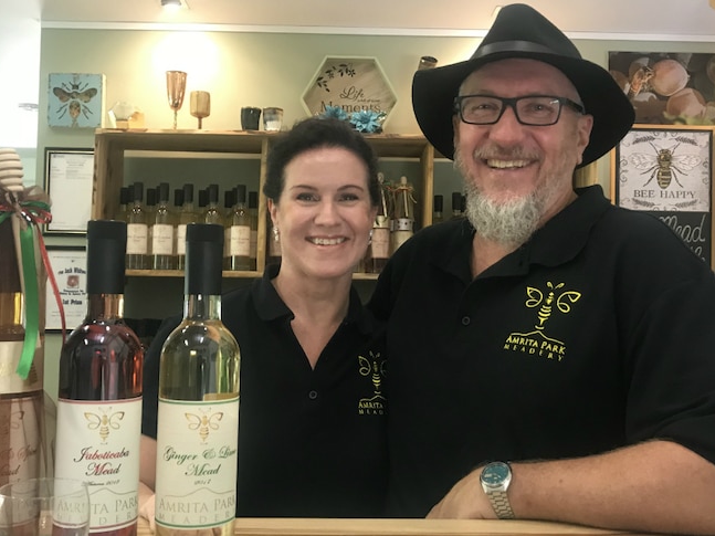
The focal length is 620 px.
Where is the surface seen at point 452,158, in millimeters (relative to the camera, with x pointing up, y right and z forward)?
(250, 217, 1411)

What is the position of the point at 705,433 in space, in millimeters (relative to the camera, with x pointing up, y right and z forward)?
(-206, 433, 767)

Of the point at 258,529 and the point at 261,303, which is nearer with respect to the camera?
the point at 258,529

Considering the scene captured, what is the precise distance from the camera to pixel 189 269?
0.52 metres

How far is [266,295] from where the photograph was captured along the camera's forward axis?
4.01 feet

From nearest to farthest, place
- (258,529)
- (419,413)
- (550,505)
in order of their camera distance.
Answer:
(258,529)
(550,505)
(419,413)

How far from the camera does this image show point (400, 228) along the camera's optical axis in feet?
8.01

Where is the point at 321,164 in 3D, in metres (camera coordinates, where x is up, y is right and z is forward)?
(0.20, -0.07, 1.19)

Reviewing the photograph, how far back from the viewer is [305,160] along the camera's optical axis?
1202mm

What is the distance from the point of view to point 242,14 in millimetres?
2625

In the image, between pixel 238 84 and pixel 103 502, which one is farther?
pixel 238 84

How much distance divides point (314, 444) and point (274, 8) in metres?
2.02

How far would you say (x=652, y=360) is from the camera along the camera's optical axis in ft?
2.81

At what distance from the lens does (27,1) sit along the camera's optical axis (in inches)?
101

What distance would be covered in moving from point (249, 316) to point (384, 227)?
125 cm

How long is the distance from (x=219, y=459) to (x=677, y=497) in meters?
0.54

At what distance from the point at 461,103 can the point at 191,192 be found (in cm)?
150

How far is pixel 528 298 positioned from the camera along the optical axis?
100cm

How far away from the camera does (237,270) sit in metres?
2.39

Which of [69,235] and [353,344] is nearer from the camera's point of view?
[353,344]

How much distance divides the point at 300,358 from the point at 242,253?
51.0 inches

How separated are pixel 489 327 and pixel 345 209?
351 mm

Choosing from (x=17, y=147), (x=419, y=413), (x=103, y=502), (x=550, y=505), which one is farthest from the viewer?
(x=17, y=147)
